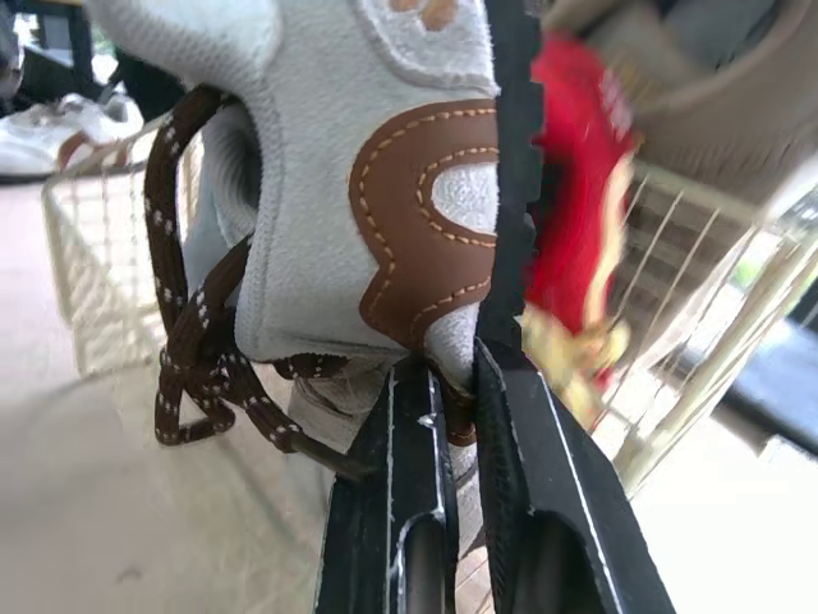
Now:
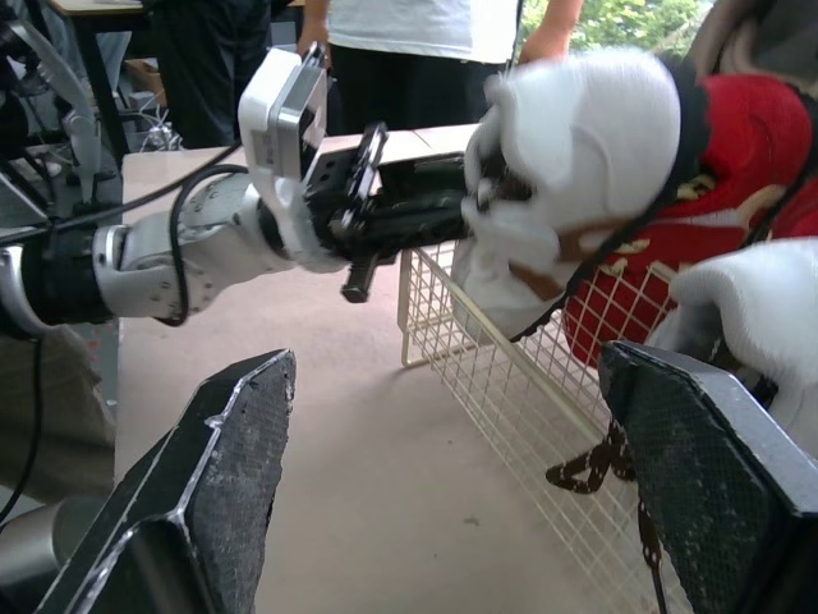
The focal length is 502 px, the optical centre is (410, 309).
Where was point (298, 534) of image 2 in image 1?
out of view
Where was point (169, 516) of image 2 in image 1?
on the gripper
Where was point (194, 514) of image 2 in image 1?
on the gripper
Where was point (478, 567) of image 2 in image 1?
out of view
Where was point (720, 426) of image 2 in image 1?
on the gripper
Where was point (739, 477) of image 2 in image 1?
on the gripper
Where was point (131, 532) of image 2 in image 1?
on the gripper
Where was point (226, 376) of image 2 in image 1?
on the gripper
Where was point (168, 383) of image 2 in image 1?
out of view
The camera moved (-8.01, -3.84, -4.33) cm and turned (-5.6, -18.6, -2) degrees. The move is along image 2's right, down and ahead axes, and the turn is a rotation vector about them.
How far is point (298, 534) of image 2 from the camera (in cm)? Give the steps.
Same point in image 1: out of view, so can't triangulate
Depth by eye ≈ 26.0 cm
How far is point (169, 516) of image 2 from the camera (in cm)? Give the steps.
Same point in image 1: it moves with the camera, so can't triangulate
Depth by eye ≈ 5.8 cm
